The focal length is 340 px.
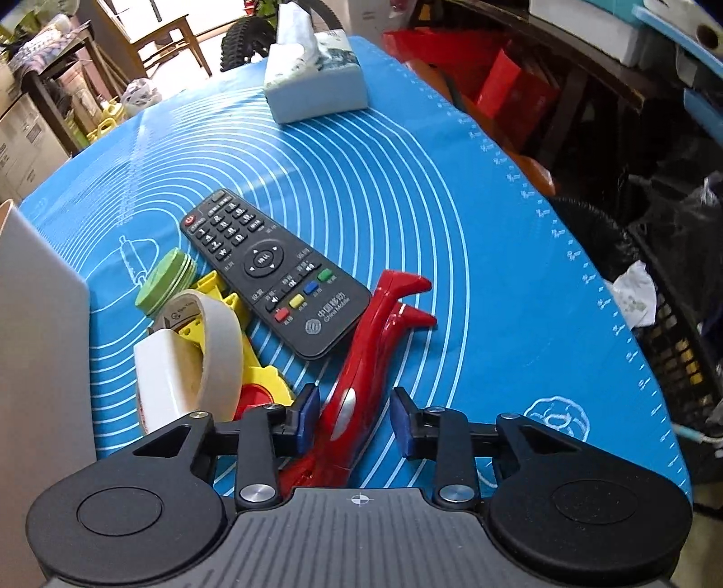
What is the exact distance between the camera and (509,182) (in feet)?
0.735

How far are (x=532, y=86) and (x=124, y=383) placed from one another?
82.5 cm

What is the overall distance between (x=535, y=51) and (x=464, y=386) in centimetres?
90.7

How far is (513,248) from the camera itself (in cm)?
20.0

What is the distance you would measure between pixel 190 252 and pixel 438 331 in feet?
0.607

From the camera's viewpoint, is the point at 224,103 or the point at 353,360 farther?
the point at 224,103

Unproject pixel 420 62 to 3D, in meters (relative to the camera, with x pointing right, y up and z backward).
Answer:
(0.111, 0.477, -0.493)

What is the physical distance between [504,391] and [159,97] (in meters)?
1.863

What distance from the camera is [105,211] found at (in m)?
0.273

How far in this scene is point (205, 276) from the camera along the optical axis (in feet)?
0.635

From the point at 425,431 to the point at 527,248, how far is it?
0.518ft

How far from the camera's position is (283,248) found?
0.629 feet

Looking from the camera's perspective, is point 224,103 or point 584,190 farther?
point 584,190

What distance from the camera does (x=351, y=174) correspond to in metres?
0.241

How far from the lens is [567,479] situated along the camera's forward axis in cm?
5.5

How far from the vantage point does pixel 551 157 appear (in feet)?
1.816

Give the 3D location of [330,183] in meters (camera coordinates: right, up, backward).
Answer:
(-0.022, 0.101, -0.239)

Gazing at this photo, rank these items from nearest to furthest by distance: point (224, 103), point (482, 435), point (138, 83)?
point (482, 435), point (224, 103), point (138, 83)

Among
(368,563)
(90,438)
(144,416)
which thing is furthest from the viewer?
(90,438)

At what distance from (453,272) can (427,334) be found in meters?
0.044

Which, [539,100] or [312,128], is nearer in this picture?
[312,128]

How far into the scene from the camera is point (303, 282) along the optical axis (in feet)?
0.585

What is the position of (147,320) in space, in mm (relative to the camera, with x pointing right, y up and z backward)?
(-152, -2, -207)
